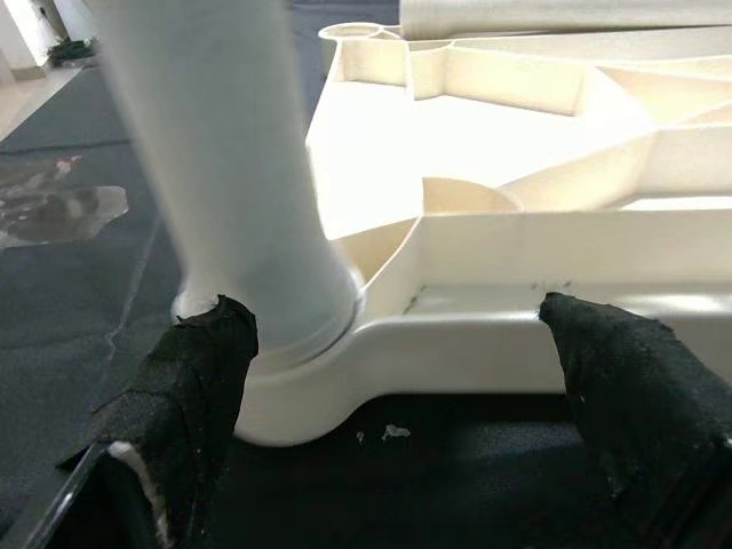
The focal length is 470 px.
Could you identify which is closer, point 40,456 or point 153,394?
point 153,394

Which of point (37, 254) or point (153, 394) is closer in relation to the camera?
point (153, 394)

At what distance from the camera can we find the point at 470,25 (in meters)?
0.351

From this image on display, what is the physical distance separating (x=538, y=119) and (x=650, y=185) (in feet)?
0.334

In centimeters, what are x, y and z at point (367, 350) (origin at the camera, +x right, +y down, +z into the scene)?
(0.0, 2.2, 13.1)

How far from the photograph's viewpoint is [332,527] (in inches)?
5.28

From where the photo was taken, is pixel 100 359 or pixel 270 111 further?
pixel 100 359

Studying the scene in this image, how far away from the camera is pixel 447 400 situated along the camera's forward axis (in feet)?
0.507

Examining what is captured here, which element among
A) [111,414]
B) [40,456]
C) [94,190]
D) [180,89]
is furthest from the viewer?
[94,190]

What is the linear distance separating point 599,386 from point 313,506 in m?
0.093

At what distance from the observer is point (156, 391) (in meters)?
0.064

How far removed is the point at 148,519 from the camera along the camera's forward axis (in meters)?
0.061

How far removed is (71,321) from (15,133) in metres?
0.273

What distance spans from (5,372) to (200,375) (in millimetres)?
156

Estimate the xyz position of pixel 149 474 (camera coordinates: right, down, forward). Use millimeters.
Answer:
(-28, 26, 59)

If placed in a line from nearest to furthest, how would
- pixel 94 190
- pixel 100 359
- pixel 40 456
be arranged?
pixel 40 456 < pixel 100 359 < pixel 94 190

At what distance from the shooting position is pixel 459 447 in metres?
0.143

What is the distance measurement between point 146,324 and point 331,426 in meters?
0.096

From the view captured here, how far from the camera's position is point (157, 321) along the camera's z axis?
0.193 metres

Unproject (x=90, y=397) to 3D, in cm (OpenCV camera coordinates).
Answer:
(-10.0, 4.5, 16.5)

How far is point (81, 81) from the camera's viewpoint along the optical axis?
46.7 centimetres

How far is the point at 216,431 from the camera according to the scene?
0.077 m

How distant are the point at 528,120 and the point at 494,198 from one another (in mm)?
151
